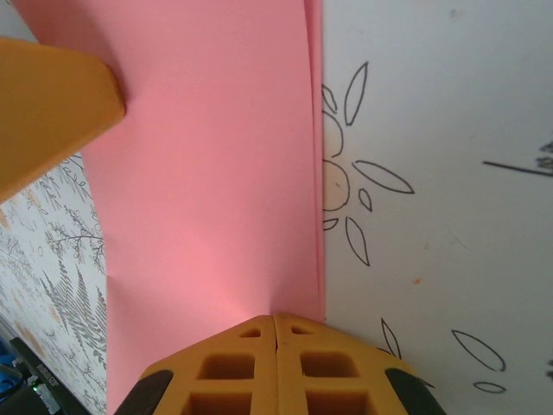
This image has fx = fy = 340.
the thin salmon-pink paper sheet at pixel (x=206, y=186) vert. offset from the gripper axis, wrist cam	up 3.9 cm
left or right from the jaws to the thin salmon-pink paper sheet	left
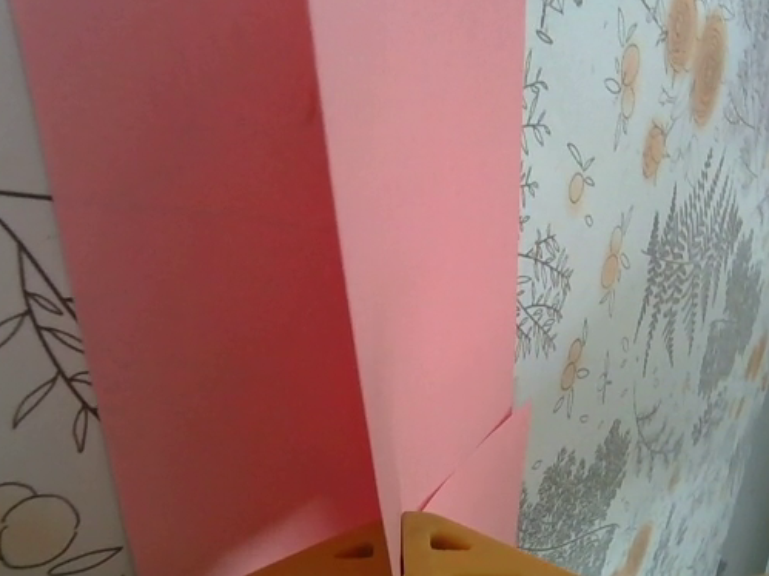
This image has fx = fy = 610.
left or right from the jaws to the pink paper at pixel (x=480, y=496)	right
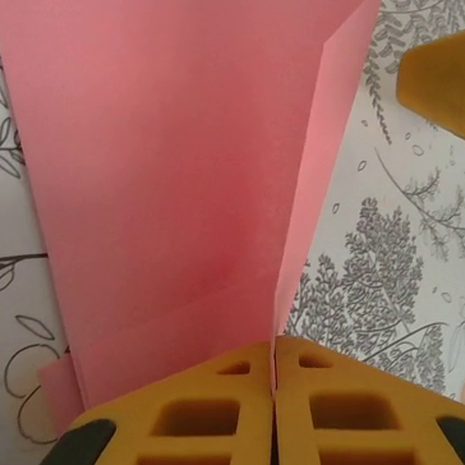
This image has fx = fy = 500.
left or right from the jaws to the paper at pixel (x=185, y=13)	left
